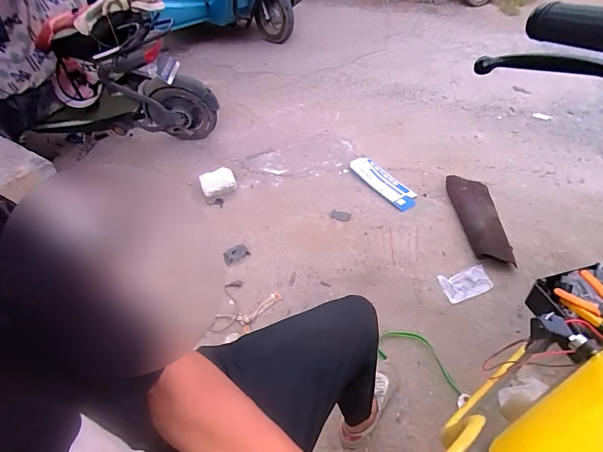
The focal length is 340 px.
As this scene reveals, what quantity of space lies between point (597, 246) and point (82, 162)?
2477 mm

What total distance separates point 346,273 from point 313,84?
5.068 ft

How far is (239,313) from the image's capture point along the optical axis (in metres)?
1.191

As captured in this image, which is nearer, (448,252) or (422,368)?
(422,368)

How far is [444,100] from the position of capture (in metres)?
2.311

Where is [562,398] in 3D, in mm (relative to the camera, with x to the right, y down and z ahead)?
(269, 177, 345)

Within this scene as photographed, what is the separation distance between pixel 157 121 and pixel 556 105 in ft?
8.213

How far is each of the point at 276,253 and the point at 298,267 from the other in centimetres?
11.3

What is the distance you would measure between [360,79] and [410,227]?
4.744 ft

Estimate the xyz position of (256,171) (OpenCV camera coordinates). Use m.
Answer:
(-0.226, -0.275, 1.703)

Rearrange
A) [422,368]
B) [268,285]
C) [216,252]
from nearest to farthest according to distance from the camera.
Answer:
[422,368]
[268,285]
[216,252]

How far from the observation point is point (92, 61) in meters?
1.400

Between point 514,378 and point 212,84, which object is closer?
point 514,378

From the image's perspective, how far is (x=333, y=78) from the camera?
2494 mm

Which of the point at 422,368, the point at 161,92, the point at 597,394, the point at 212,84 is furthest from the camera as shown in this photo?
the point at 212,84

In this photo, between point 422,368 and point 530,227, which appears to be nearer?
point 422,368

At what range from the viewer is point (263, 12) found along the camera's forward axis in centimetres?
247.0

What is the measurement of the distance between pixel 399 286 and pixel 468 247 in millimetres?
379

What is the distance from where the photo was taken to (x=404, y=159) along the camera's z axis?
1.841 meters

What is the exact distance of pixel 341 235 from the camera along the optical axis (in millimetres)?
1458

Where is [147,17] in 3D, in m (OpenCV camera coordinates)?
(-0.634, -0.858, 1.379)

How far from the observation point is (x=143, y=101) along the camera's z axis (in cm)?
164.2

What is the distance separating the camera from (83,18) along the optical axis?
125.8cm
